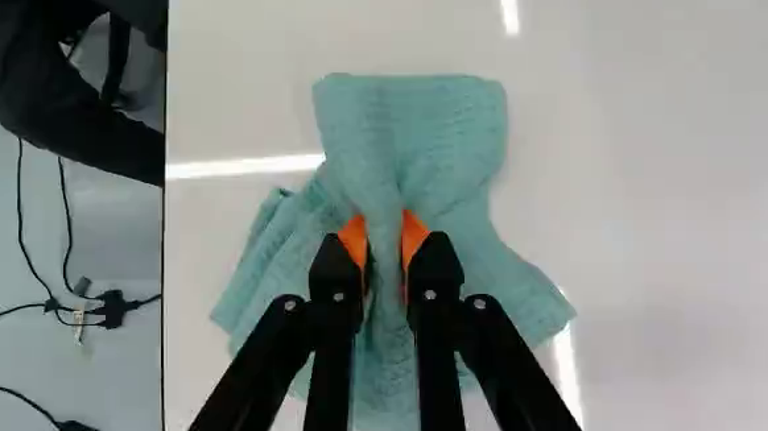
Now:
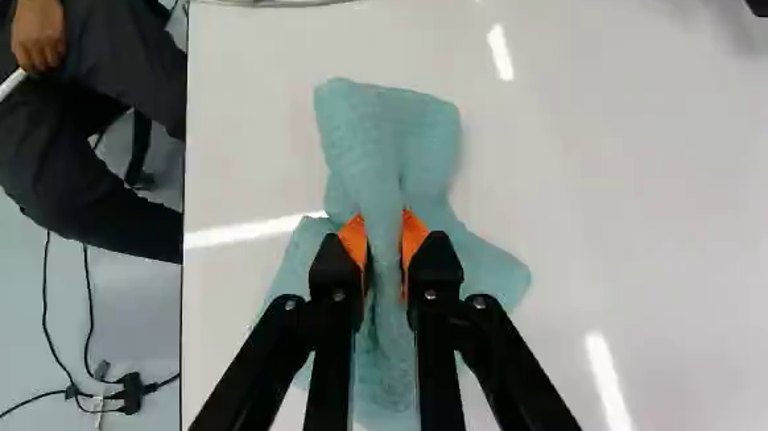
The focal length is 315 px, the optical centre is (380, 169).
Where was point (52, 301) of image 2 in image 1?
[27, 214]
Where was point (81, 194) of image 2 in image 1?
[51, 100]
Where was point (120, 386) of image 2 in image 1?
[101, 303]
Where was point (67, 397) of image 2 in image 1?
[46, 310]
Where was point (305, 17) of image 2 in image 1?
out of view
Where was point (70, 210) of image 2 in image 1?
[40, 116]
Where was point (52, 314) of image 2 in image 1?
[28, 228]
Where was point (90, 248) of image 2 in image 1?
[66, 162]
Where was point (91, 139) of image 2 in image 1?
[64, 49]
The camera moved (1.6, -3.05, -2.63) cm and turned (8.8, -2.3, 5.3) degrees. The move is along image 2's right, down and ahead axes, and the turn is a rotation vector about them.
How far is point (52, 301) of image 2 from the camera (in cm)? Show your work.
In image 1: (27, 214)
Lens distortion: too large to triangulate
Depth ≈ 105.7 cm
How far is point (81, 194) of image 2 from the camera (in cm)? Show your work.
In image 1: (51, 100)
Lens distortion: too large to triangulate
Depth ≈ 59.6 cm
